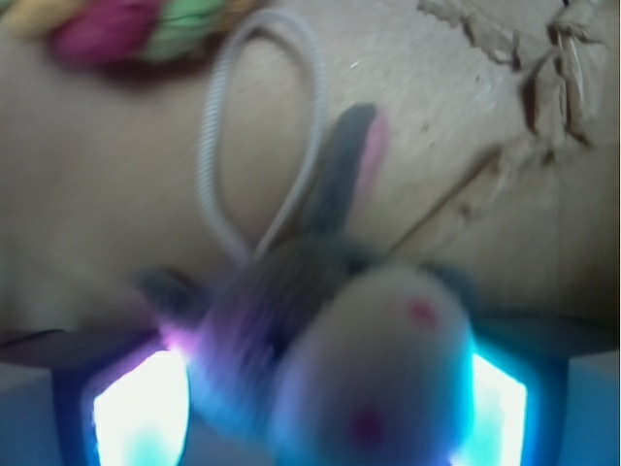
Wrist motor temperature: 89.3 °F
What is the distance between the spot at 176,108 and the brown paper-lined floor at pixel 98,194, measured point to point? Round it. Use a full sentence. The 3D distance between the spot at 176,108 and the brown paper-lined floor at pixel 98,194 comes to 1in.
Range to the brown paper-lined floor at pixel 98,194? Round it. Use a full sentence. Relative to the camera, the brown paper-lined floor at pixel 98,194 sits at a depth of 3in.
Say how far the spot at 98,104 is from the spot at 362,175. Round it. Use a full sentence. The spot at 98,104 and the spot at 362,175 are 2in apart.
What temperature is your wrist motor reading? 89.3 °F
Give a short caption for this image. Plush toy with a cord loop near glowing gripper fingers
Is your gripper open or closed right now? Open, with the fingers apart around the toy
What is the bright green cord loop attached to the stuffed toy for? The cord loop on the toy is white or light gray, not bright green, and its purpose isn't shown.
